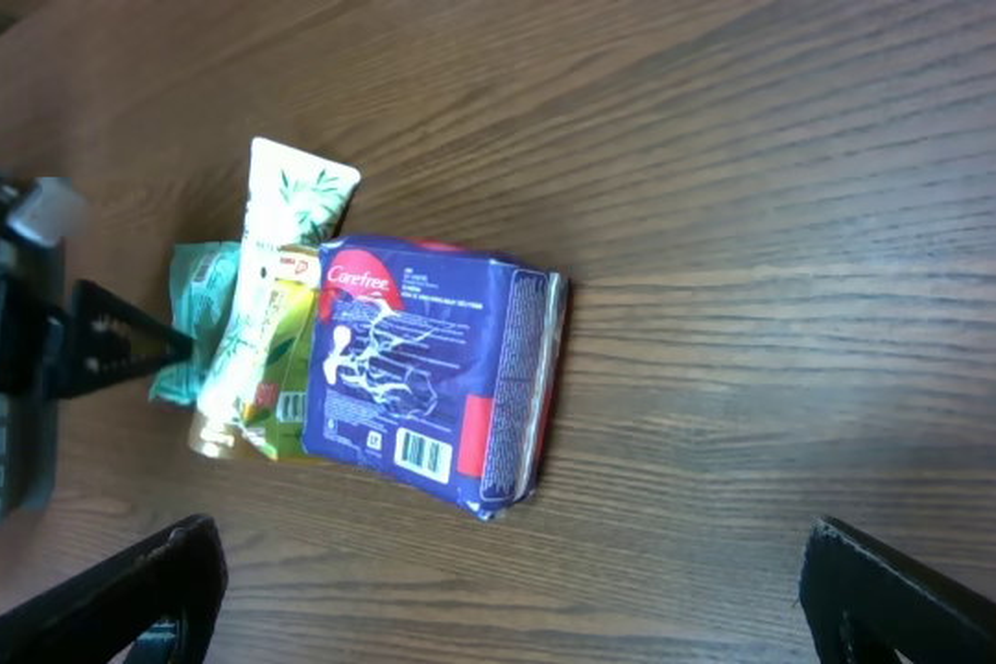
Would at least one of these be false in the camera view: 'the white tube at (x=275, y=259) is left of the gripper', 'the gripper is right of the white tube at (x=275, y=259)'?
No.
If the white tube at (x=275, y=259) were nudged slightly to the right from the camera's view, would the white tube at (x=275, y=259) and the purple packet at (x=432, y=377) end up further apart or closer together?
Closer together.
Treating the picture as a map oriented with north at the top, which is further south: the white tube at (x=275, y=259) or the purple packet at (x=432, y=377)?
The purple packet.
